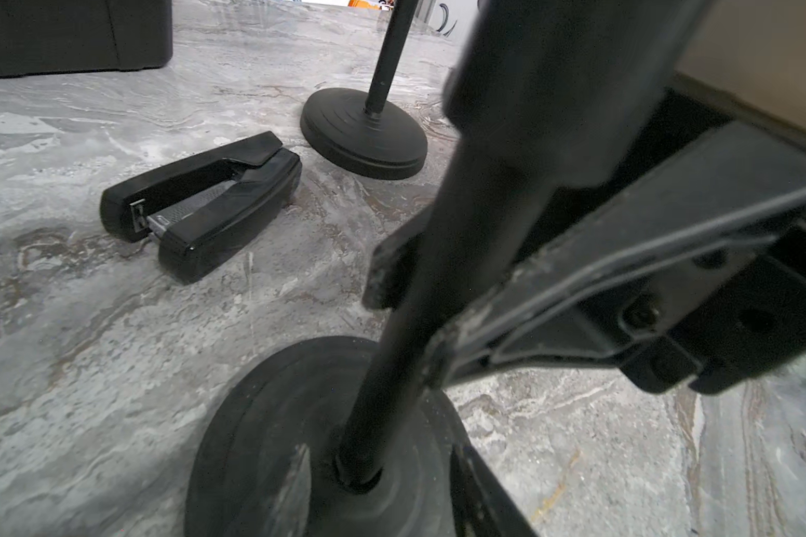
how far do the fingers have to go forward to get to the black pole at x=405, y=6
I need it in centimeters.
24.3 cm.
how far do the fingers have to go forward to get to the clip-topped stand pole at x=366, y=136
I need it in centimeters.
23.8 cm.
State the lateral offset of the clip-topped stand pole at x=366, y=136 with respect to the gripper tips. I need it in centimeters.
1.3 cm left.
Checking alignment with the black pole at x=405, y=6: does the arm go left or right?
Right.
